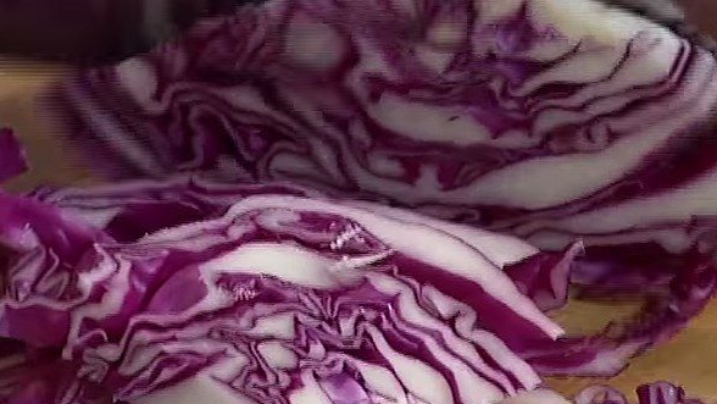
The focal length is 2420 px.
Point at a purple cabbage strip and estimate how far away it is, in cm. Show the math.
Position in the image: (631, 333)
Edge pixels: (545, 375), (713, 284)
Size in the image = √((713 - 545)² + (375 - 284)²) = 191 px
Physical size ≈ 3.0 cm
Distance = focal length · physical size / size in the image = 2420 · 3.0 / 191 = 38.0 cm
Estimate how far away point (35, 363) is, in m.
0.377
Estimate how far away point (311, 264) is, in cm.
37.8
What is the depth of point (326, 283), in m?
0.376
